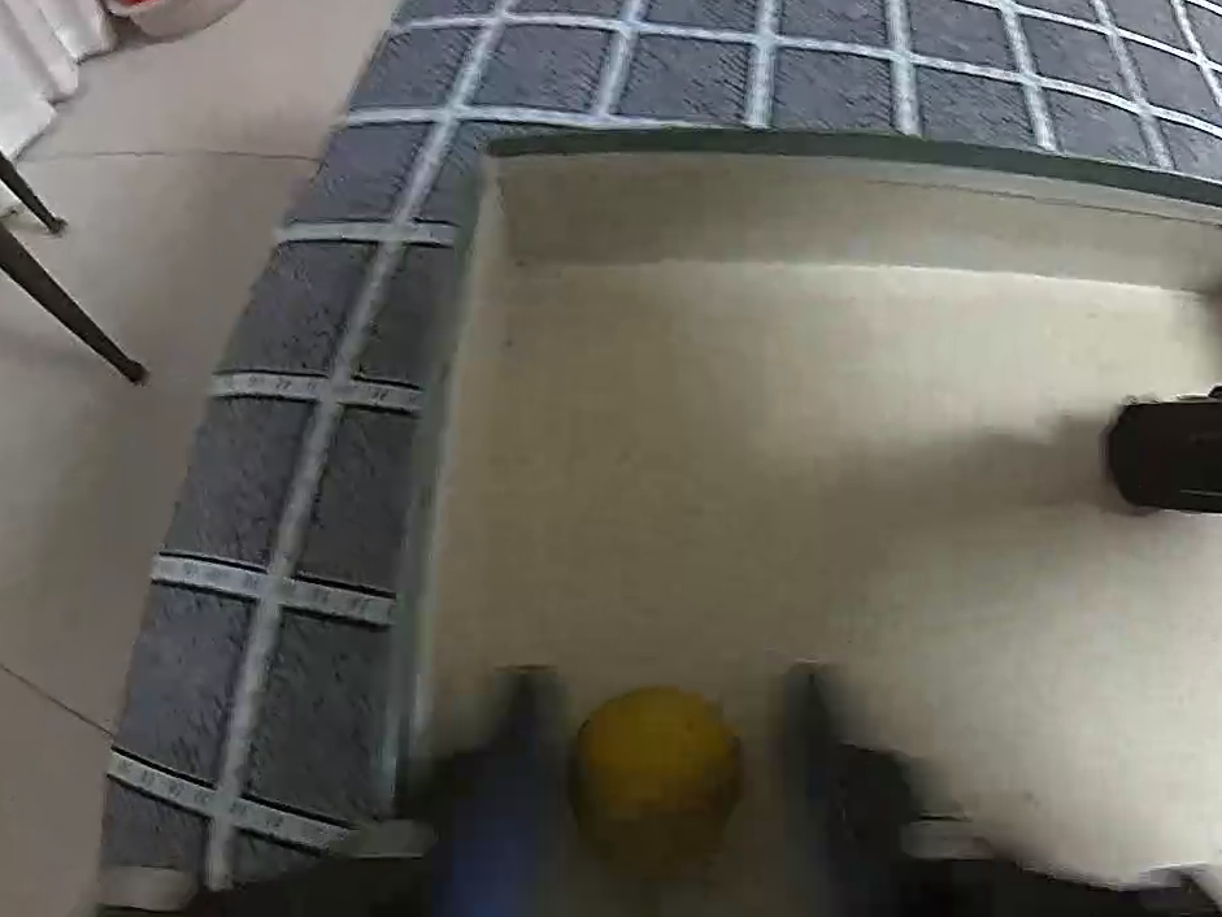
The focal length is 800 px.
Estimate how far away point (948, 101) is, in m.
0.194
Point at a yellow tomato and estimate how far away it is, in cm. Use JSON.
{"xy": [659, 779], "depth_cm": 10.6}
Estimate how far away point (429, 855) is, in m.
0.075
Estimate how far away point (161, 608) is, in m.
0.139
